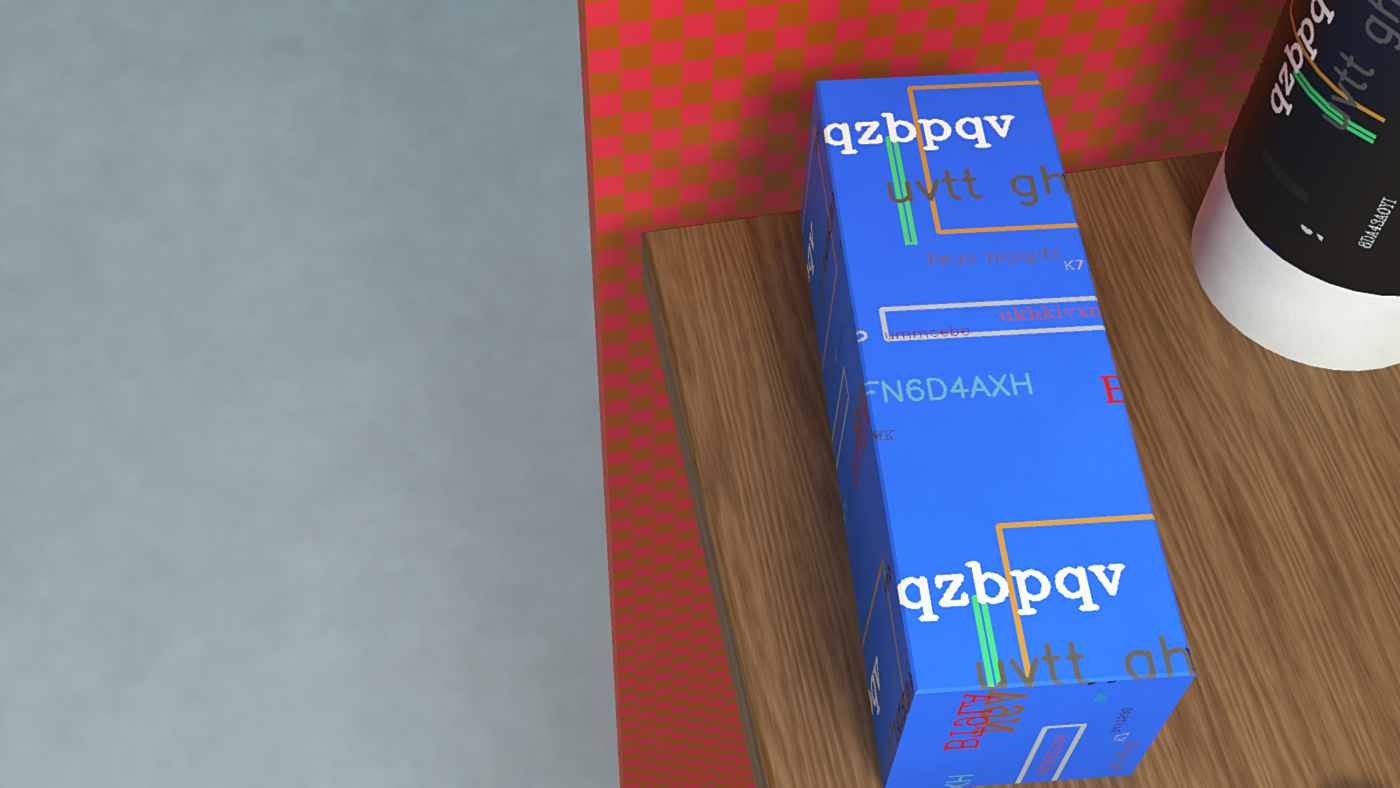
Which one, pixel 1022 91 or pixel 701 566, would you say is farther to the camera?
pixel 701 566

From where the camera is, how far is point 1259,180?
19.97 inches

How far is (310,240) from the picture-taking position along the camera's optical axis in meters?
1.590

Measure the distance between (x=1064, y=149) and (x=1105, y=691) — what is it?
0.961 ft

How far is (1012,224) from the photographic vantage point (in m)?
0.482

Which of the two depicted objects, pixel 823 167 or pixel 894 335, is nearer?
pixel 894 335

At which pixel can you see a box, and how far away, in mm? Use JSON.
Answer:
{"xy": [981, 442], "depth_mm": 441}

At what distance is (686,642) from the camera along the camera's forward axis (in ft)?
3.130

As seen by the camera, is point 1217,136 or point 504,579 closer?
point 1217,136

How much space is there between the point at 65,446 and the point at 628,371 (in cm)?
91.0

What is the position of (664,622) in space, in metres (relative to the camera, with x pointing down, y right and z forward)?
(0.126, -0.020, 0.927)

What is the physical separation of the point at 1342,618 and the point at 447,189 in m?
1.245

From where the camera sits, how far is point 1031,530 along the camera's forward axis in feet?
1.401

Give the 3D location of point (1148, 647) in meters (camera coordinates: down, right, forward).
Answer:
(0.062, 0.109, 0.410)

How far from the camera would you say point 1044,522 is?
0.428 m

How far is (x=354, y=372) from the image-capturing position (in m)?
1.508

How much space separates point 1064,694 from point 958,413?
8.0 centimetres

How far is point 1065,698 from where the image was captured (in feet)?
1.353
